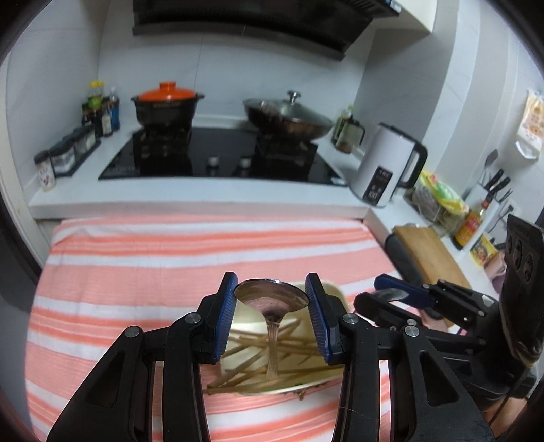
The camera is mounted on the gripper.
- From the camera's point of view, is the surface at x=146, y=140 or the surface at x=382, y=77 farther away?
- The surface at x=382, y=77 is the farther one.
- What's the camera's distance to the surface at x=327, y=325?
- That's 7.1 cm.
- Estimate depth: the surface at x=413, y=144.
- 47.4 cm or so.
- How far away does the surface at x=370, y=200 sit from the point where this was shot?
- It's about 58.7 cm away.
- What's the distance to the surface at x=357, y=89 from the camera position?
- The depth is 85.9 cm.
- The surface at x=327, y=325 and the surface at x=413, y=144: distance?
- My estimate is 62.8 cm.
- Camera distance of the surface at x=233, y=57?
- That's 67.2 cm.
